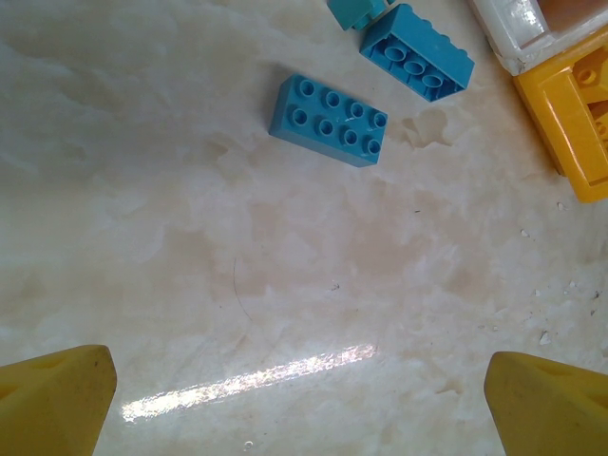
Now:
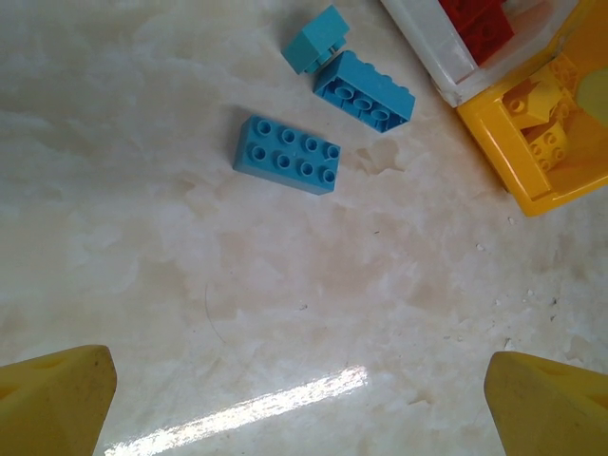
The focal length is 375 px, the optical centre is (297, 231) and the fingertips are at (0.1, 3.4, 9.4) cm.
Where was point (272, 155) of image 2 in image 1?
[313, 120]
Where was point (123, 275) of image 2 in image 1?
[148, 244]
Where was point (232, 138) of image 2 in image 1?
[269, 98]
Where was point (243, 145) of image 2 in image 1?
[283, 107]
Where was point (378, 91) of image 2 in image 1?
[434, 53]
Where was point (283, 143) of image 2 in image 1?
[326, 107]
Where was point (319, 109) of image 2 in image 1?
[365, 72]
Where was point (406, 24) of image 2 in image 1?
out of view
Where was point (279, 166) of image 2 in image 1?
[321, 133]
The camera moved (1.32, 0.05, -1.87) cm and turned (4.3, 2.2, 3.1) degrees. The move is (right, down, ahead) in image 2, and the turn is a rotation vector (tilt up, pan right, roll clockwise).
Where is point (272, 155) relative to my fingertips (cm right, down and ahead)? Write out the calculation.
Same point in image 1: (313, 120)
Lens distortion: small
Without the rotation = (313, 120) rotated by (-4.3, -2.2, -3.1) degrees = (293, 150)
Parallax in x = 293 − 272 = 21 px
Pixels from centre = 293 − 297 = -4 px
Depth = (focal length × move right − pixels from centre × move ahead) ÷ parallax = (375 × 1.32 − (-4) × (-1.87)) ÷ 21 = (495 − 7.48) ÷ 21 = 487.52 ÷ 21 = 23.2 cm
Right of the camera = (x − centre x) × depth ÷ focal length = (272 − 297) × 23.2 ÷ 375 = -1.5 cm
Down from the camera = (y − centre y) × depth ÷ focal length = (155 − 231) × 23.2 ÷ 375 = -4.7 cm
From the fingertips = (right, down, depth) − fingertips = (-1.5, -4.7, 23.2) − (0.1, 3.4, 9.4) = (-1.6, -8.1, 13.8) cm
If I closed now, would that point be between the fingertips? no
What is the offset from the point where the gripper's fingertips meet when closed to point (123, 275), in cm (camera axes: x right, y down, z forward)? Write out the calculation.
Same point in image 1: (148, 244)
Lens distortion: small
Without the rotation = (148, 244) rotated by (-4.3, -2.2, -3.1) degrees = (132, 281)
Parallax in x = 132 − 123 = 9 px, too small to triangulate
Depth ≈ 20.6 cm
Right of the camera = (x − centre x) × depth ÷ focal length = (123 − 297) × 20.6 ÷ 375 = -9.6 cm
Down from the camera = (y − centre y) × depth ÷ focal length = (275 − 231) × 20.6 ÷ 375 = 2.4 cm
From the fingertips = (right, down, depth) − fingertips = (-9.6, 2.4, 20.6) − (0.1, 3.4, 9.4) = (-9.7, -1.0, 11.2) cm
If I closed now, would that point be between the fingertips? no
